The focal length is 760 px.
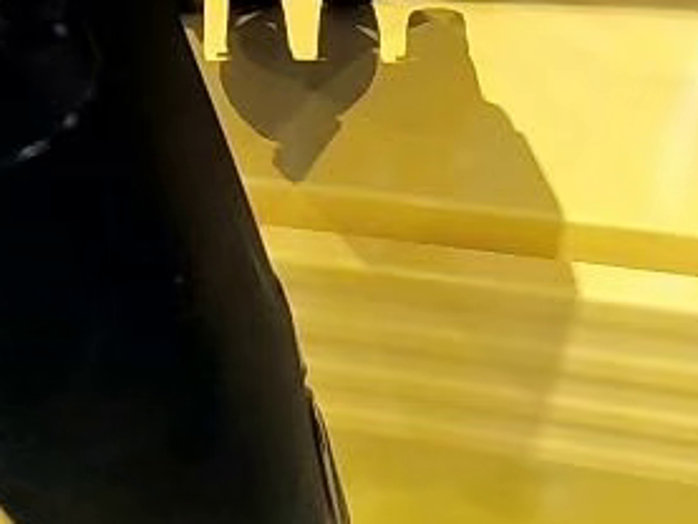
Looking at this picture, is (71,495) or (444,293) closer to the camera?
(71,495)

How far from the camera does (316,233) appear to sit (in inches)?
4.48

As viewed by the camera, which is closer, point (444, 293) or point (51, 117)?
point (51, 117)

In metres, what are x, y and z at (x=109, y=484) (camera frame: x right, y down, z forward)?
(-0.023, 0.021, 0.073)

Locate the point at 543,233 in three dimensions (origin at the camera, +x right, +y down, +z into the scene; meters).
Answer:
(0.028, -0.004, 0.111)

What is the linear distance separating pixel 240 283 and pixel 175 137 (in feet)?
0.06

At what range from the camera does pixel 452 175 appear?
11.6cm

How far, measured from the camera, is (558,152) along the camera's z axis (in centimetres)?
12.2

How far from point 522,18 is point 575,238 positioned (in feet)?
0.21

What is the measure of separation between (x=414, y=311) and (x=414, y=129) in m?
0.03

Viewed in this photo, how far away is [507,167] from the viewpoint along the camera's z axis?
0.12 m

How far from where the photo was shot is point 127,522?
7.6 centimetres

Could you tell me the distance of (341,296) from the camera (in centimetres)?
11.1

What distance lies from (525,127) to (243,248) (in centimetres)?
6.8

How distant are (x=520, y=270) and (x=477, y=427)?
1.09 inches

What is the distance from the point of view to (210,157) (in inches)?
2.69

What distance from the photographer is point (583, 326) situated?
0.11 m

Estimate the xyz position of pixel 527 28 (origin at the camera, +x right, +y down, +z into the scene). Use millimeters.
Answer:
(35, -46, 150)

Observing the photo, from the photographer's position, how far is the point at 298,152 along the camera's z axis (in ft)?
0.39

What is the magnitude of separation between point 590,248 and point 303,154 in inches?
1.74
